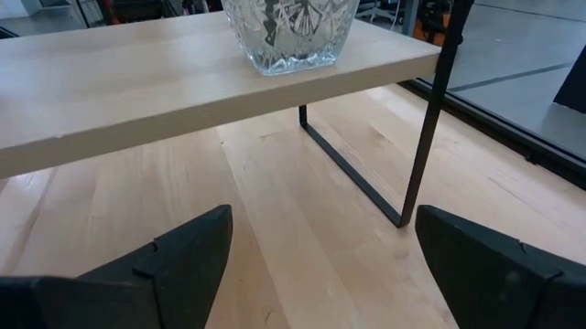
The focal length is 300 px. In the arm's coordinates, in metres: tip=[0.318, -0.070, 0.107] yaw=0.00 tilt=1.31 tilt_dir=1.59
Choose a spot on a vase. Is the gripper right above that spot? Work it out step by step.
Vase: at (289, 31)
Going straight down, the gripper lands: below the image
Error right in the image: about -0.009 m
Error up in the image: about 0.064 m
Image right, in the arm's axes = (cos(yaw), sin(yaw)) = (cos(0.00), sin(0.00)) = (1.000, 0.000)
Image up, in the arm's axes = (-sin(yaw), cos(yaw)) = (0.000, 1.000)
Move = error right * image right + error up * image up = -0.009 * (1.000, 0.000) + 0.064 * (0.000, 1.000) = (-0.009, 0.064) m
Goal = tip + move = (0.318, -0.070) + (-0.009, 0.064) = (0.309, -0.006) m
Distance to move = sqrt((-0.009)^2 + 0.064^2) = 0.065 m
Lined up (within 0.02 m)? 0.065 >= 0.02, so no
